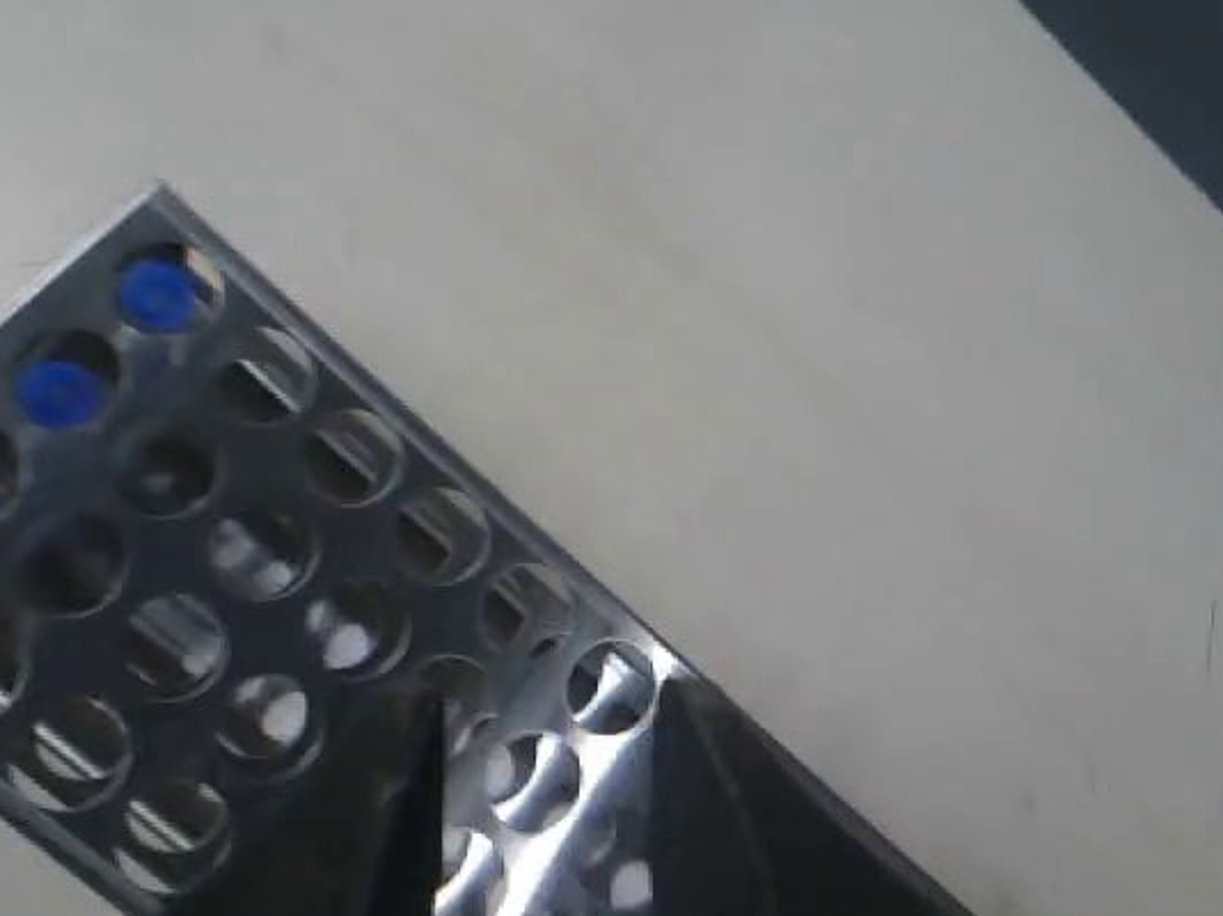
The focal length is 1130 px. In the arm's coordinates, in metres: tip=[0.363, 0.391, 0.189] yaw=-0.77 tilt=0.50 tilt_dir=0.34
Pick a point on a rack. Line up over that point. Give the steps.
Rack: pixel (266, 466)
Going straight down, the gripper lands at: (405, 660)
Error right in the picture: about -0.030 m
Error up in the picture: about 0.041 m
Picture right, in the arm's axes = (cos(yaw), sin(yaw)) = (cos(-0.77), sin(-0.77)) = (0.718, -0.696)
Picture up, in the arm's axes = (-sin(yaw), cos(yaw)) = (0.696, 0.718)
Move = error right * picture right + error up * picture up = -0.030 * (0.718, -0.696) + 0.041 * (0.696, 0.718) = (0.007, 0.050) m
Target = tip + move = (0.363, 0.391) + (0.007, 0.050) = (0.370, 0.441) m
Distance to move = sqrt(0.007^2 + 0.050^2) = 0.050 m
Lined up before the move (within 0.02 m)? 0.050 >= 0.02, so no
